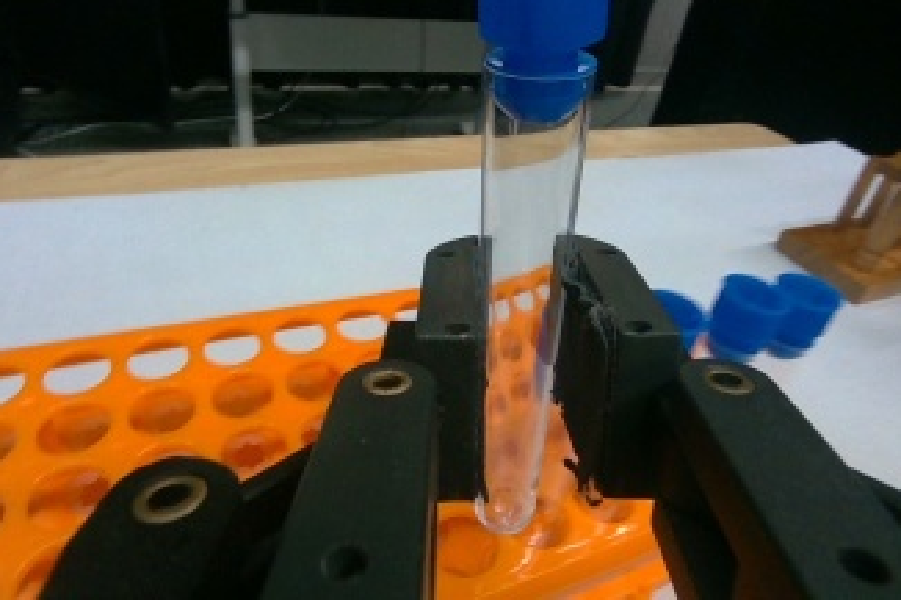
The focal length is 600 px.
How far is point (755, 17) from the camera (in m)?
1.313
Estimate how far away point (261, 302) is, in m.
0.295
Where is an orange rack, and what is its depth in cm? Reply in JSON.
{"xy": [23, 427], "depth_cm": 16.5}
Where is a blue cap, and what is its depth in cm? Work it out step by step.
Position in the image: (816, 300)
Edge pixels: (802, 352), (811, 278)
Apparent size = sqrt((811 - 802)**2 + (352 - 278)**2) = 75 px
Actual size ~ 2.0 cm
Depth = focal length * actual size / apparent size = 600 * 2.0 / 75 = 16.0 cm
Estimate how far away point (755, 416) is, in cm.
6.5
